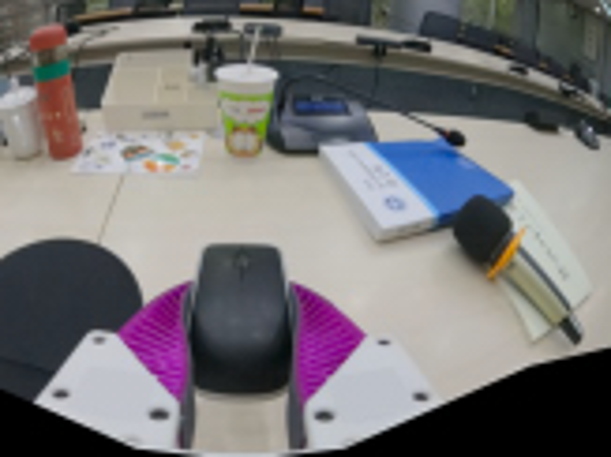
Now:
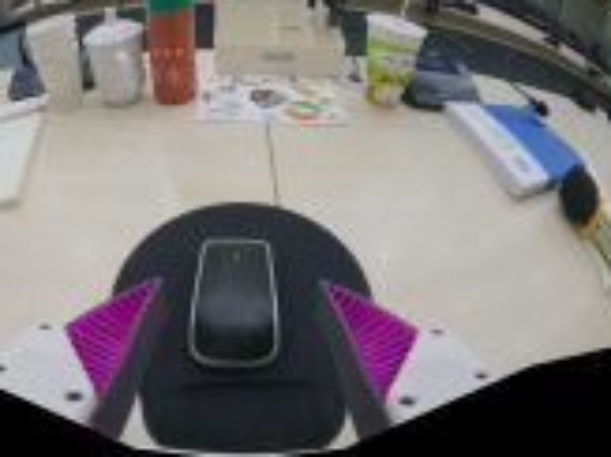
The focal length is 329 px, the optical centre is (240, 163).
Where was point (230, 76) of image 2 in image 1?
[114, 133]
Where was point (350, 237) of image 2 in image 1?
[145, 273]
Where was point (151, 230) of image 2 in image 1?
[4, 254]
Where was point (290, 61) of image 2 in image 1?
[166, 118]
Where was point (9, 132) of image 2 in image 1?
out of view
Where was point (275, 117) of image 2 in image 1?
[133, 170]
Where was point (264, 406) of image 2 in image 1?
[28, 382]
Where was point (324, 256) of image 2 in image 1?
[112, 286]
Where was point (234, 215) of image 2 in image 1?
[60, 247]
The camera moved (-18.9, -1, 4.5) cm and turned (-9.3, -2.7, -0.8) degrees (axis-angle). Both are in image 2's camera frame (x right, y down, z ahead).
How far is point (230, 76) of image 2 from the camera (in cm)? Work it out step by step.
Same point in image 1: (114, 133)
Lens distortion: too large to triangulate
Estimated depth ≈ 53.7 cm
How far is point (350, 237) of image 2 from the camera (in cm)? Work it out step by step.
Same point in image 1: (145, 273)
Lens distortion: too large to triangulate
Estimated depth ≈ 29.2 cm
